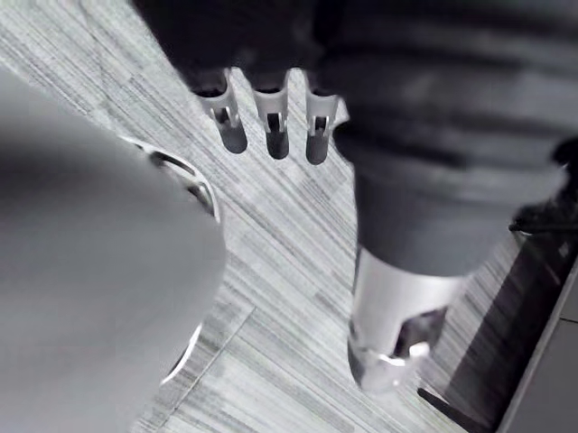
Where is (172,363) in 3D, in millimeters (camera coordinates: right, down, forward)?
(-77, 85, 170)

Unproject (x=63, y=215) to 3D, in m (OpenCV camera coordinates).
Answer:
(-0.087, -0.004, 0.102)

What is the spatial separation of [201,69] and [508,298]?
1092mm

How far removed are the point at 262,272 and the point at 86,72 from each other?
18.53 inches

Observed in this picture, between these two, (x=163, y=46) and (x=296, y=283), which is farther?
(x=296, y=283)

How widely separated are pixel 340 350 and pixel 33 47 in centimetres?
81.1

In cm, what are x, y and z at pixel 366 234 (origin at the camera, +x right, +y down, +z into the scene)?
(1.7, 0.2, 6.6)

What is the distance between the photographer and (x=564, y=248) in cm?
92.6

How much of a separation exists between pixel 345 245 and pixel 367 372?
57.2 centimetres

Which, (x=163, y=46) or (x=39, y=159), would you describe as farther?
(x=39, y=159)

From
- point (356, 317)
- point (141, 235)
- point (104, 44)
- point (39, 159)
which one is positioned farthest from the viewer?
point (104, 44)

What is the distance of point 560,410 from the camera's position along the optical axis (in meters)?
0.520

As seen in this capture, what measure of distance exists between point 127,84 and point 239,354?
0.544 meters

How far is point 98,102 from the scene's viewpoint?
47.0cm

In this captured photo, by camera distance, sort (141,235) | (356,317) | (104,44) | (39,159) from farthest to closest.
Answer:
(104,44), (141,235), (39,159), (356,317)

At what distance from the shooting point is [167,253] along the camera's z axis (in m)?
0.157

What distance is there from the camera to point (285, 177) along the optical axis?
1.954 feet

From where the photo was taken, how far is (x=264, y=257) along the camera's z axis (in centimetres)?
57.1

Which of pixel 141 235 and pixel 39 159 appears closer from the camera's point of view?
pixel 39 159

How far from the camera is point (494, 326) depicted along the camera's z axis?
0.841 meters

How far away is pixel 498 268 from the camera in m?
0.860

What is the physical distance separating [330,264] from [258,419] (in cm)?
34.5

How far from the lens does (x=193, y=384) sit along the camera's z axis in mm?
511
